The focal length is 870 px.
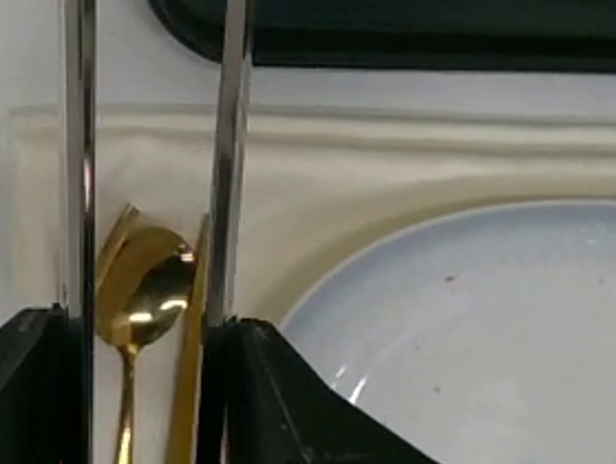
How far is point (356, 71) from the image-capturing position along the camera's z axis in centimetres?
33.1

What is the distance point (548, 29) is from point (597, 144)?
5.3cm

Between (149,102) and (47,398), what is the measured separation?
0.18m

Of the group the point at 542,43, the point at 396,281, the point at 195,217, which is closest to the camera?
the point at 195,217

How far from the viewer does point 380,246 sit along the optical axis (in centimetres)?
31.1

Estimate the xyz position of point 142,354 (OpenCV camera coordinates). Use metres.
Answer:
(-0.060, 0.044, 0.309)

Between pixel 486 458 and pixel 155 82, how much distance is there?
0.691ft

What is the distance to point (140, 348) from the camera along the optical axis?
30.1 centimetres

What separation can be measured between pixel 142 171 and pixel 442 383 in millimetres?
154

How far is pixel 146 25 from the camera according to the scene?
0.30 meters

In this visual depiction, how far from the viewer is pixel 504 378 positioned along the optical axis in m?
0.38

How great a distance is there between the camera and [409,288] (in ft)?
1.13

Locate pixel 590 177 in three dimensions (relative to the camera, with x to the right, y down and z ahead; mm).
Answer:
(115, -22, 380)

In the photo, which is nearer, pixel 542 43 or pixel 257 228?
pixel 257 228

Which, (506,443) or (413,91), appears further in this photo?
(506,443)

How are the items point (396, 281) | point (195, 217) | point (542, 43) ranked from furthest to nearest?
point (542, 43) > point (396, 281) > point (195, 217)

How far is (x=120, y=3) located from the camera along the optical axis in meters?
0.29

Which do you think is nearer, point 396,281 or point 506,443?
point 396,281

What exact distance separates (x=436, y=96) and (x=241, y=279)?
10.7 cm

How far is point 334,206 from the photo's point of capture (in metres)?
0.33

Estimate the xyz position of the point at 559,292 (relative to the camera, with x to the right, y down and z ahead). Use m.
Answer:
(0.103, 0.025, 0.381)

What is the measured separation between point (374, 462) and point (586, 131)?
0.32m

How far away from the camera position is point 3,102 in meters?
0.28
